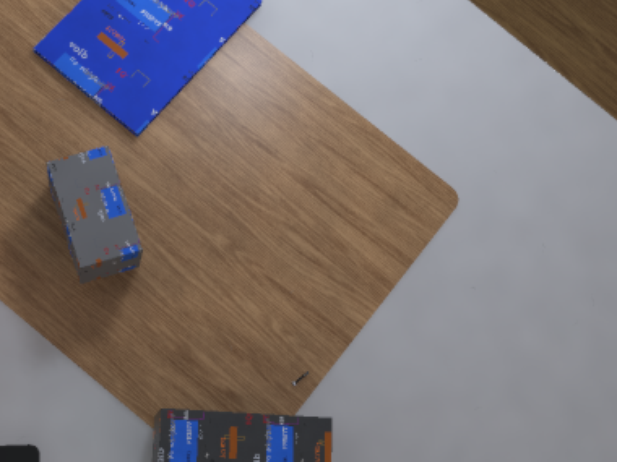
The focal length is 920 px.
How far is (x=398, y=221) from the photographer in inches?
42.74

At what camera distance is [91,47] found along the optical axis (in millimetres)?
1048

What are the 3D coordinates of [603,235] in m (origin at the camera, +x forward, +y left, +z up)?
(1.142, -0.343, -0.007)

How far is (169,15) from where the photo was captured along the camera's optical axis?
3.548ft

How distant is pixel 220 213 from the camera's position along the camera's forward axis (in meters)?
1.038

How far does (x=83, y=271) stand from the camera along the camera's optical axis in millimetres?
927

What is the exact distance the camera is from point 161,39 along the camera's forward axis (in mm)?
1070

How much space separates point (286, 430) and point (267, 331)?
0.146 metres

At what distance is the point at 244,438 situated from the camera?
2.900ft

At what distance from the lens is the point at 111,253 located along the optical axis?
0.921 meters

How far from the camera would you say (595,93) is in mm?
2220

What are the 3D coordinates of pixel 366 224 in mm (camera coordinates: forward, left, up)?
(1075, -65, 7)

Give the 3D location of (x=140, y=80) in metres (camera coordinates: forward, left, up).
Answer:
(1.050, 0.192, 0.174)
